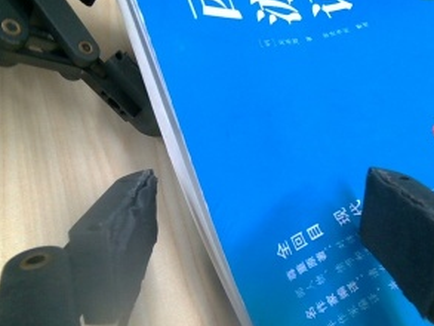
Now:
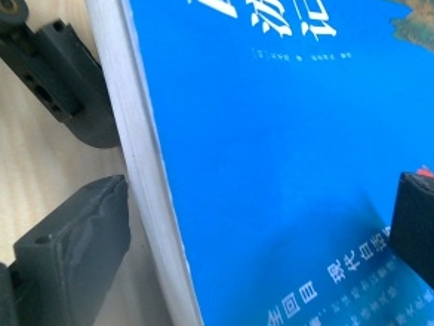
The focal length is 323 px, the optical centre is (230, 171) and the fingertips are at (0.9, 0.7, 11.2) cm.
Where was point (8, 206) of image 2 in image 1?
[86, 176]
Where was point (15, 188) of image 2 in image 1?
[90, 163]
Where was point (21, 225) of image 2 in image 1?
[97, 190]
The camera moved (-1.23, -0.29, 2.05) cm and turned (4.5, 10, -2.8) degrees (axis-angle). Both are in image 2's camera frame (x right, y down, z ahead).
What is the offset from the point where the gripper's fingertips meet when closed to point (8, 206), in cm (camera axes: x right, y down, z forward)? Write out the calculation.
Match in image 1: (86, 176)
Lens distortion: small
Corrected for the turn = (86, 176) rotated by (-4.5, -10, 2.8) degrees = (10, 194)
Disparity in y = 194 − 206 = -12 px
Pixels from centre = 194 − 171 = 23 px
Depth = (focal length × move down − pixels from centre × move ahead) ÷ disparity = (323 × (-0.29) − 23 × 2.05) ÷ (-12) = (-93.67 − 47.15) ÷ (-12) = -140.82 ÷ (-12) = 11.7 cm
Right of the camera = (x − centre x) × depth ÷ focal length = (8 − 230) × 11.7 ÷ 323 = -8.0 cm
Down from the camera = (y − centre y) × depth ÷ focal length = (206 − 171) × 11.7 ÷ 323 = 1.3 cm
From the fingertips = (right, down, depth) − fingertips = (-8.0, 1.3, 11.7) − (0.9, 0.7, 11.2) = (-8.9, 0.6, 0.5) cm
Is that point where the fingertips would close? no
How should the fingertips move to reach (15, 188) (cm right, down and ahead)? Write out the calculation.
Match in image 1: (90, 163)
Lens distortion: small
Corrected for the turn = (90, 163) rotated by (-4.5, -10, 2.8) degrees = (17, 180)
Disparity in y = 180 − 188 = -8 px, too small to triangulate
Depth by eye ≈ 12.0 cm
Right of the camera = (x − centre x) × depth ÷ focal length = (15 − 230) × 12.0 ÷ 323 = -8.0 cm
Down from the camera = (y − centre y) × depth ÷ focal length = (188 − 171) × 12.0 ÷ 323 = 0.6 cm
From the fingertips = (right, down, depth) − fingertips = (-8.0, 0.6, 12.0) − (0.9, 0.7, 11.2) = (-8.9, -0.1, 0.8) cm
Is that point where the fingertips would close? no
